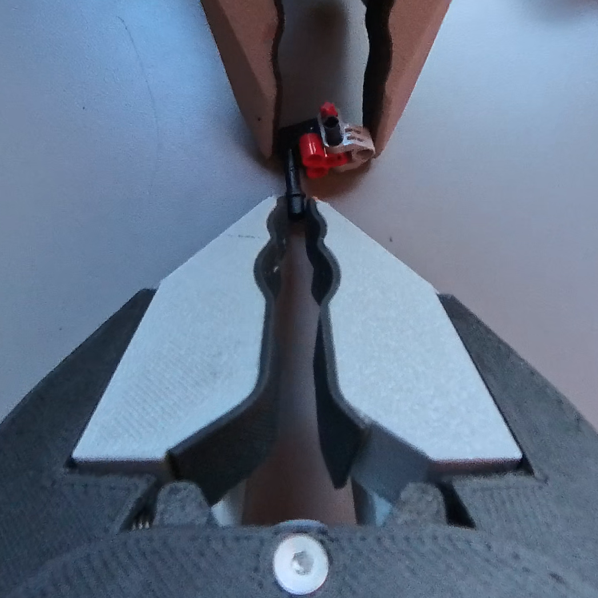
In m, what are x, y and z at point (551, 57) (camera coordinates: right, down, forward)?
(0.096, -0.093, 0.165)

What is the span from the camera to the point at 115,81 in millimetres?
153

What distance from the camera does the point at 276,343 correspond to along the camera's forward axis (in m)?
0.148

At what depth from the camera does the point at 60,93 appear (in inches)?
5.97

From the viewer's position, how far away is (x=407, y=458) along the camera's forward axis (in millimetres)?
68

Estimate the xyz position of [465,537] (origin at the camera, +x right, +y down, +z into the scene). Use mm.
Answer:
(19, 26, 56)

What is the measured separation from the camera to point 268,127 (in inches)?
5.38

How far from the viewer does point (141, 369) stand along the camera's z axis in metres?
0.079

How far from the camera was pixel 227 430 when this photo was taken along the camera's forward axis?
7.1 centimetres

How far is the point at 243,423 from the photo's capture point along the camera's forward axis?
72mm

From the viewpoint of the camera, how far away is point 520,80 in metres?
0.163
